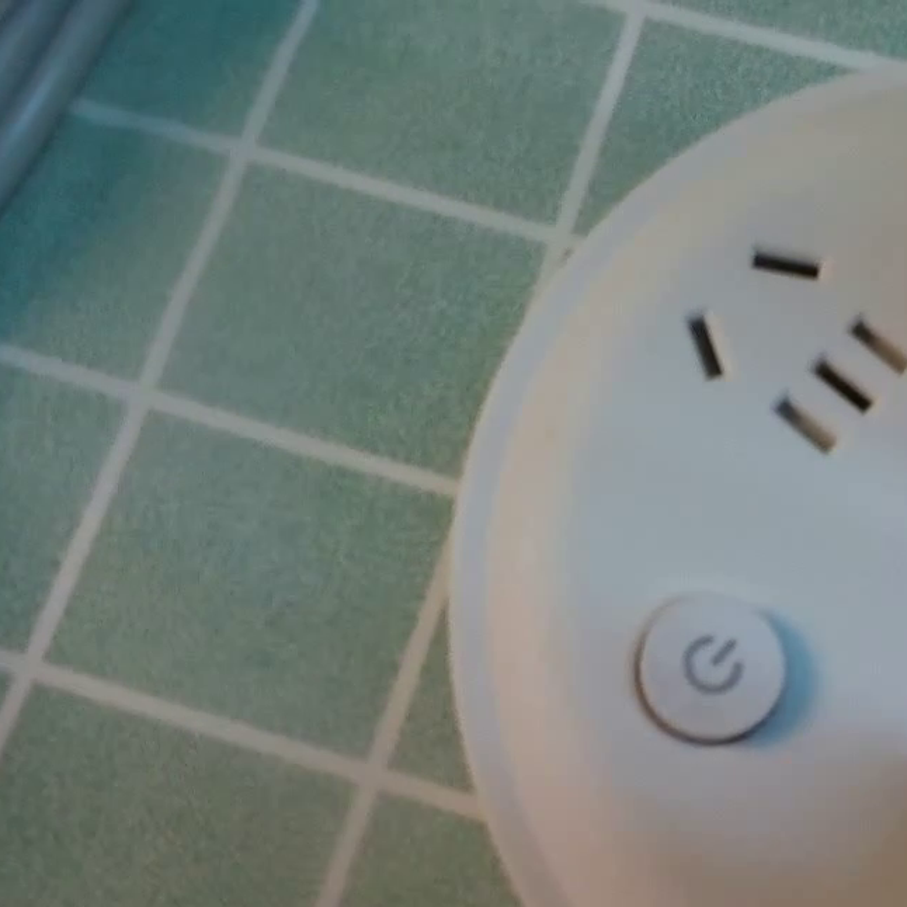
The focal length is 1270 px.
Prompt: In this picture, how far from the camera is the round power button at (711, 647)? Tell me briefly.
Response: Looking through the camera, the round power button at (711, 647) is about 13.1 centimetres away.

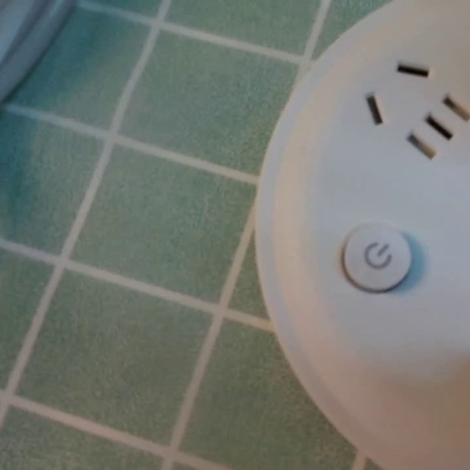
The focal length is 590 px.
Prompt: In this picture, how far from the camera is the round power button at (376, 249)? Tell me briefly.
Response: Looking through the camera, the round power button at (376, 249) is about 13.2 centimetres away.

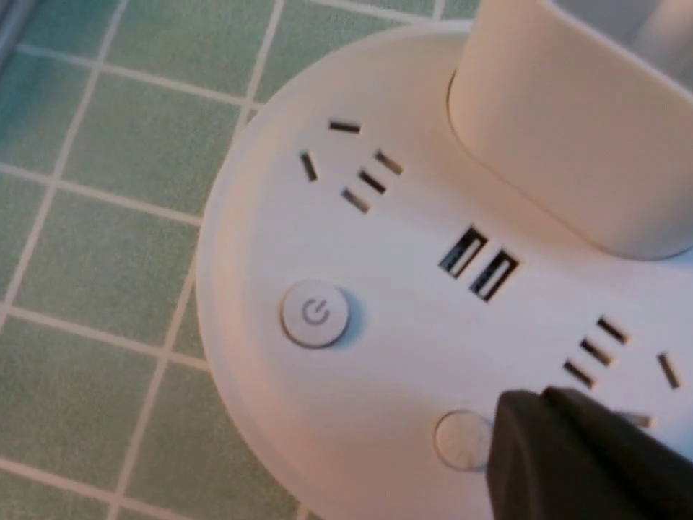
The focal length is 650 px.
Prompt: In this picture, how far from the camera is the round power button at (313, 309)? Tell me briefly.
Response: Looking through the camera, the round power button at (313, 309) is about 14.8 centimetres away.

